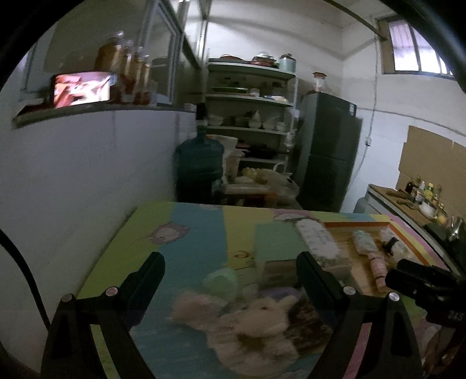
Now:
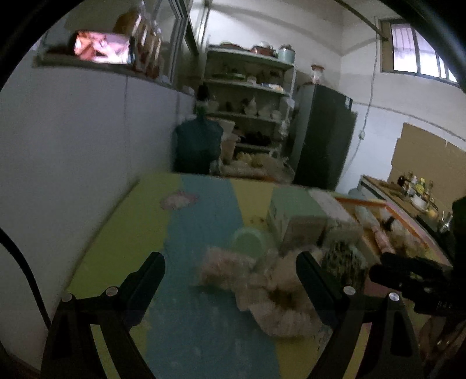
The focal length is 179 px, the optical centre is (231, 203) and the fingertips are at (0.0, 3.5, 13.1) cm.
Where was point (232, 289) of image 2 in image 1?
[203, 327]
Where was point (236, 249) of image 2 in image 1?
[209, 292]
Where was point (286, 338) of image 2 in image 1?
[247, 375]
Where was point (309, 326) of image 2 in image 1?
[271, 368]
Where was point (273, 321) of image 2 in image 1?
[236, 360]
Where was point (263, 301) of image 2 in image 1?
[230, 340]
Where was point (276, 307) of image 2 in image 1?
[241, 347]
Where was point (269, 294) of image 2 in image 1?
[238, 334]
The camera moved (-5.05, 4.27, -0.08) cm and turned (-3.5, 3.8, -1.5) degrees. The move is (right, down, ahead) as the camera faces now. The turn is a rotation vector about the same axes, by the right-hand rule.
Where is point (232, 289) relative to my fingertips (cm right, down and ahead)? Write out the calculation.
In image 1: (203, 327)
Lens distortion: too large to triangulate
Depth ~ 18.0 cm
Right of the camera ~ 0.1 cm
Down from the camera ~ 9.5 cm
Offset = (right, down, depth) - fingertips = (0.1, 9.5, 18.0) - (0.0, 3.5, 13.1) = (0.1, 6.0, 4.9) cm
Between the fingers? no
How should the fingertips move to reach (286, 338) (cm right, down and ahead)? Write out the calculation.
In image 1: (247, 375)
Lens distortion: too large to triangulate
Depth ~ 14.1 cm
Right of the camera ~ 5.8 cm
Down from the camera ~ 14.1 cm
Offset = (right, down, depth) - fingertips = (5.8, 14.1, 14.1) - (0.0, 3.5, 13.1) = (5.8, 10.6, 1.0) cm
Between the fingers? no
